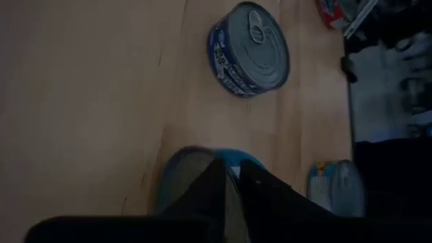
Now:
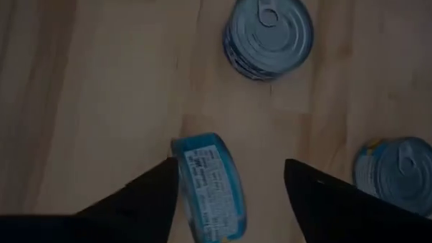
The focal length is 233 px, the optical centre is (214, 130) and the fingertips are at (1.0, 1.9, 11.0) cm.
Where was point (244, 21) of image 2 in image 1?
[238, 32]
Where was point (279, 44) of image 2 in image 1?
[265, 62]
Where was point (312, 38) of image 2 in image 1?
[288, 64]
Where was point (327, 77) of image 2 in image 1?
[286, 104]
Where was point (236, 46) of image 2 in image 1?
[232, 53]
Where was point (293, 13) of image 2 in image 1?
[273, 37]
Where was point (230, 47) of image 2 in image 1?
[221, 54]
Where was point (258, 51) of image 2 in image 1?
[250, 64]
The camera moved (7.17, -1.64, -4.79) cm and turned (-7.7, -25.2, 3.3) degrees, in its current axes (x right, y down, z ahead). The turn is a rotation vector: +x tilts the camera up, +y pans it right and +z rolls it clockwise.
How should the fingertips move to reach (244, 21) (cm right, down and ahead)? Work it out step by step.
Same point in image 1: (238, 32)
Lens distortion: small
Without the rotation = (238, 32) rotated by (7.7, 25.2, -3.3) degrees = (353, -33)
Parallax in x = 353 - 244 = 109 px
Pixels from centre = 353 - 214 = 139 px
Depth = (focal length * move right - pixels from centre * move ahead) / parallax = (233 * 7.17 - 139 * (-4.79)) / 109 = (1670.61 - (-665.81)) / 109 = 2336.42 / 109 = 21.4 cm
Right of the camera = (x - centre x) * depth / focal length = (244 - 214) * 21.4 / 233 = 2.8 cm
Down from the camera = (y - centre y) * depth / focal length = (21 - 130) * 21.4 / 233 = -10.0 cm
From the fingertips = (right, down, depth) - fingertips = (2.8, -10.0, 21.4) - (1.0, 1.9, 11.0) = (1.8, -11.9, 10.4) cm
Between the fingers? no
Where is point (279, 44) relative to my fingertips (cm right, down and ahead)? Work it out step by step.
Same point in image 1: (265, 62)
Lens distortion: small
Without the rotation = (265, 62) rotated by (7.7, 25.2, -3.3) degrees = (394, -2)
Parallax in x = 394 - 279 = 115 px
Pixels from centre = 394 - 214 = 180 px
Depth = (focal length * move right - pixels from centre * move ahead) / parallax = (233 * 7.17 - 180 * (-4.79)) / 115 = (1670.61 - (-862.2)) / 115 = 2532.81 / 115 = 22.0 cm
Right of the camera = (x - centre x) * depth / focal length = (279 - 214) * 22.0 / 233 = 6.1 cm
Down from the camera = (y - centre y) * depth / focal length = (44 - 130) * 22.0 / 233 = -8.1 cm
From the fingertips = (right, down, depth) - fingertips = (6.1, -8.1, 22.0) - (1.0, 1.9, 11.0) = (5.1, -10.0, 11.0) cm
Between the fingers? no
